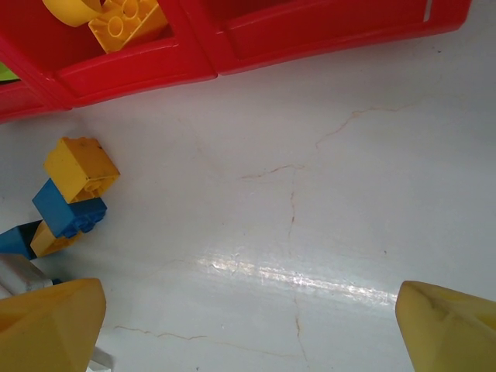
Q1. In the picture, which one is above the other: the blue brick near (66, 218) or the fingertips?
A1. The blue brick near (66, 218)

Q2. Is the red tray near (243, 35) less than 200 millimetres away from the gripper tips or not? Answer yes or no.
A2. Yes

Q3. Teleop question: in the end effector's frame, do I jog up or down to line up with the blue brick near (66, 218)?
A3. Down

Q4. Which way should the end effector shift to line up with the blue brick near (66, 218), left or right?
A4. Left

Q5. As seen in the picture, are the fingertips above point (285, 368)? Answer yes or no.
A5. Yes

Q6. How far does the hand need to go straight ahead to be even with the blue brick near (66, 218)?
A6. Roughly 0.127 metres

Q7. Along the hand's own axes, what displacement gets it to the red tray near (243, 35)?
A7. Left by 0.004 metres; up by 0.071 metres; forward by 0.101 metres

